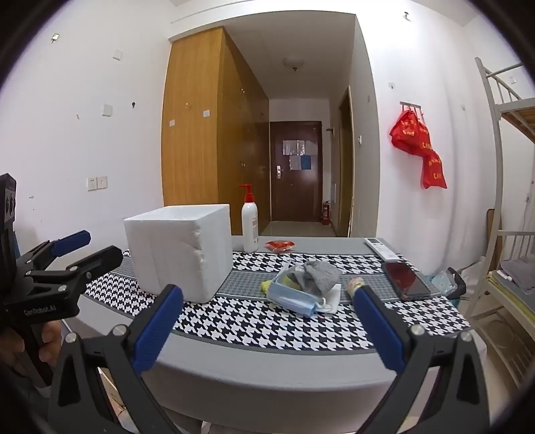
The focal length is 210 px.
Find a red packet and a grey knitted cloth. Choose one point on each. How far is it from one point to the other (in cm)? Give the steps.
Red packet: at (280, 246), depth ≈ 59.4 cm
Grey knitted cloth: at (321, 272), depth ≈ 35.1 cm
Offset across the image ≈ 6.4 cm
Depth offset = 59.4 - 35.1 = 24.3 cm
Total distance = √(offset across the image² + depth offset²) = √(6.4² + 24.3²) = 25.1 cm
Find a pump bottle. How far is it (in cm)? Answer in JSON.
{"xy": [250, 224], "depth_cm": 58.2}
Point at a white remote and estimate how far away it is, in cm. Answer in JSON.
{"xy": [381, 249], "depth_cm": 53.6}
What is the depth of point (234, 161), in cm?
200.6
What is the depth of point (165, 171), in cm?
167.9
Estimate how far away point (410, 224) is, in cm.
131.6
